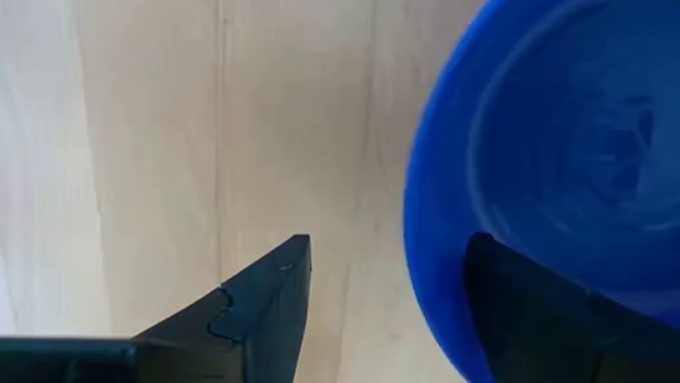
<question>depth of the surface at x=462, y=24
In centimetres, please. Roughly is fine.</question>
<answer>11 centimetres</answer>
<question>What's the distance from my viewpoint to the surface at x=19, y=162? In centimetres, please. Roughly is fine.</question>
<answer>15 centimetres</answer>
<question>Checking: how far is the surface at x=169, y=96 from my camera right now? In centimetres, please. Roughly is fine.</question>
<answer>13 centimetres</answer>
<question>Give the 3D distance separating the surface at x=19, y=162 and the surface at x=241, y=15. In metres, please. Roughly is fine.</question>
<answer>0.10 metres</answer>
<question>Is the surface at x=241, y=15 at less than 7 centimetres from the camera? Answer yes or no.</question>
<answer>no</answer>
